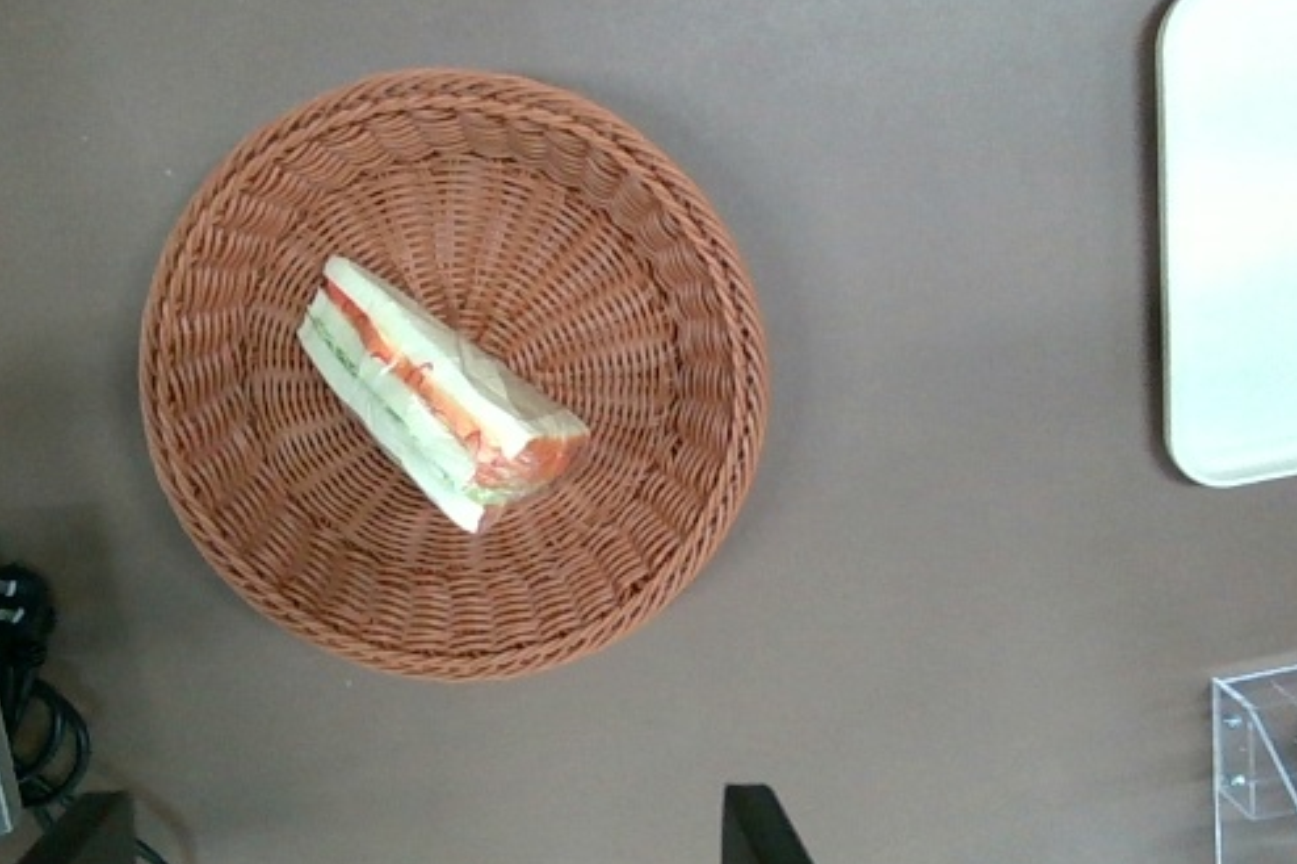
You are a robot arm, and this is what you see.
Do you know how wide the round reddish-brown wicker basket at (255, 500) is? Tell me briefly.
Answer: Looks like 29 centimeters.
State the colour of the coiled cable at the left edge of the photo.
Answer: The coiled cable is black.
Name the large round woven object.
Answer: A wicker basket
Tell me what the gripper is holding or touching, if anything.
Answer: The gripper isn't holding or touching anything.
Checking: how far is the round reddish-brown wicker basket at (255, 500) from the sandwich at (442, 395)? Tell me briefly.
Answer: About 15 centimeters apart.
